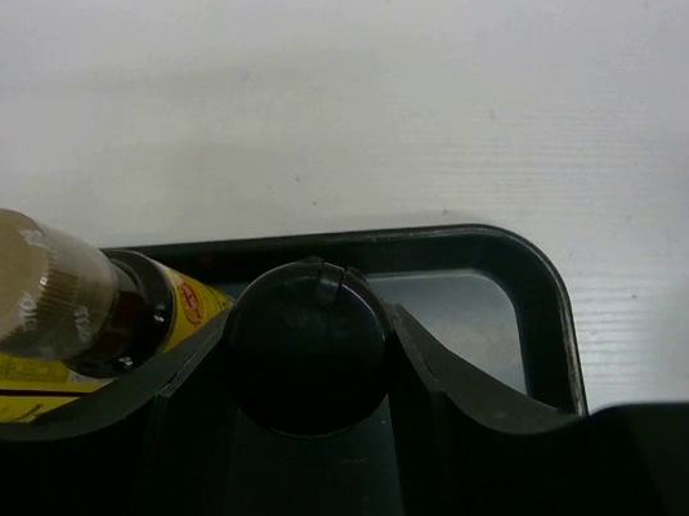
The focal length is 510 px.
### Depth to the dark round-capped bottle seen at [307, 345], please. In mm, please. Roughly is fine.
120 millimetres

### I'd like the distance from the camera to point [541, 171]. In mm, please. Roughly is fine.
253 millimetres

### How far back from the lens is point [164, 45], in mm? Roughly is fine.
287 millimetres

